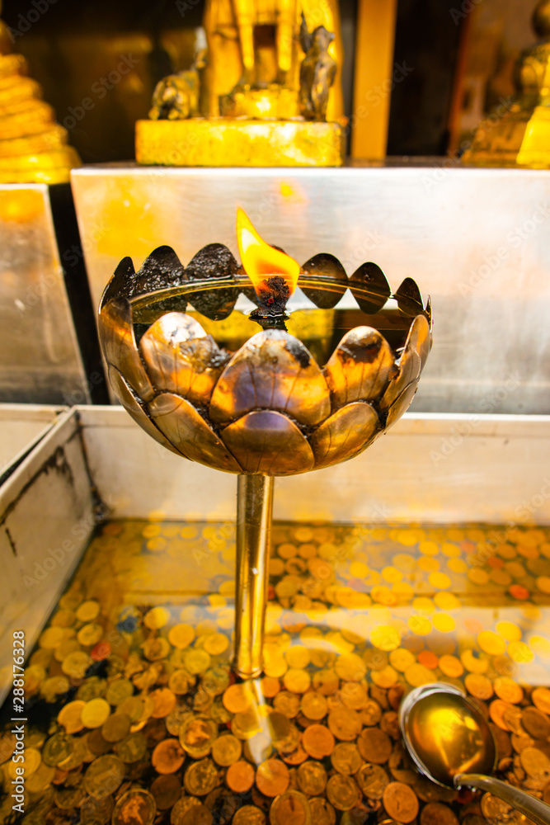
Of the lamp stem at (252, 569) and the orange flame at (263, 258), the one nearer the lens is the orange flame.
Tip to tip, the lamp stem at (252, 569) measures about seventeen centimetres.
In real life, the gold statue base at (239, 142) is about twenty-three centimetres long.
